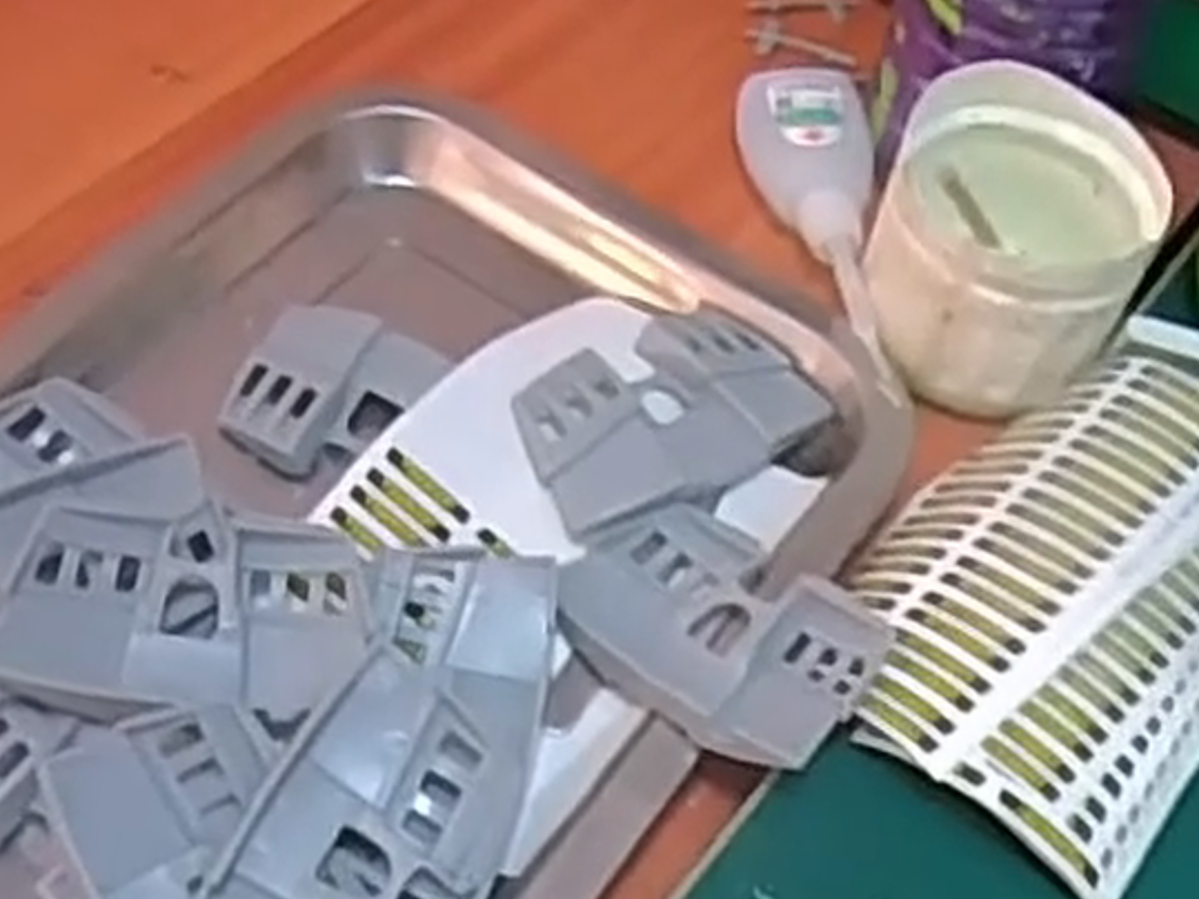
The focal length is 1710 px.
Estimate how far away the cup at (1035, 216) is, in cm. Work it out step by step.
Endpoints: (1092, 95), (914, 395)
True span ≈ 8.7 cm
Span in pixels = sqrt((1092 - 914)^2 + (395 - 95)^2) = 349 px
Depth = focal length * true span / span in pixels = 1710 * 8.7 / 349 = 42.6 cm
